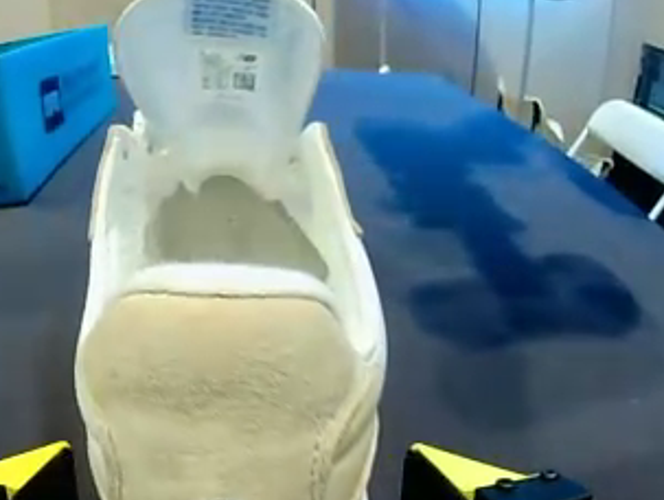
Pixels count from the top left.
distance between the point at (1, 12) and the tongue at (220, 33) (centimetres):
263.0
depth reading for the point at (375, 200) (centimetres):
39.0
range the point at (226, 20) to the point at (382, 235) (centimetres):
21.3
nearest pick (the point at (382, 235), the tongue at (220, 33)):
tongue at (220, 33)
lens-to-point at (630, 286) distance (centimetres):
31.1
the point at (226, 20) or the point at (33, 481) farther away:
point at (226, 20)
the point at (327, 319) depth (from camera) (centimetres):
7.6
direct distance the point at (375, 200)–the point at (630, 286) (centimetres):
22.5
